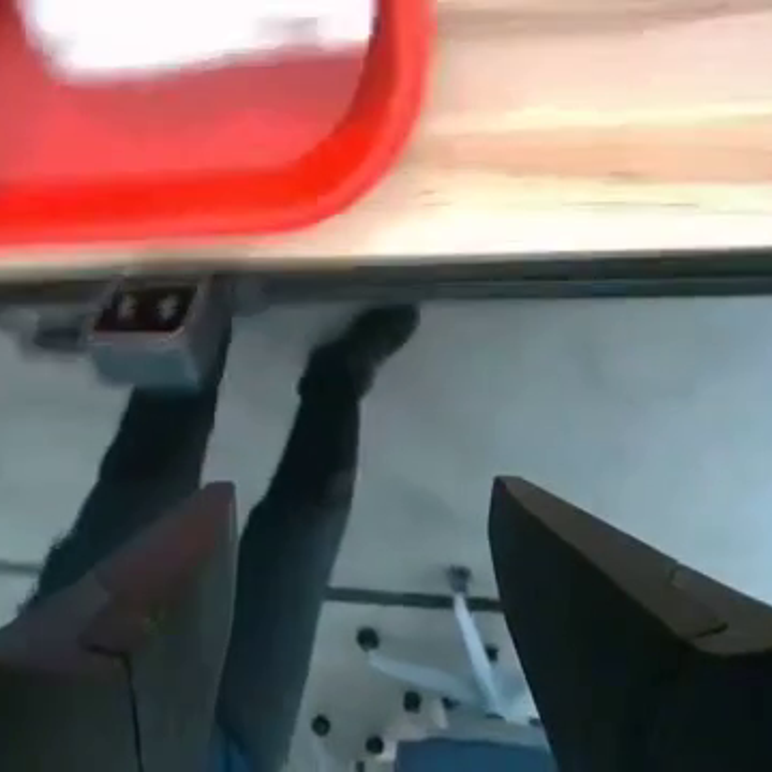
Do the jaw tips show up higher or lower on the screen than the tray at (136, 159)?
lower

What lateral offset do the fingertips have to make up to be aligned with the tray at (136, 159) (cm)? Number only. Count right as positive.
-7.5

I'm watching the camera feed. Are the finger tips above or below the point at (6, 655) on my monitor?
above

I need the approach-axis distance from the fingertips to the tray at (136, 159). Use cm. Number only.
19.5

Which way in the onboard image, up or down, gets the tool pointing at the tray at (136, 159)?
up

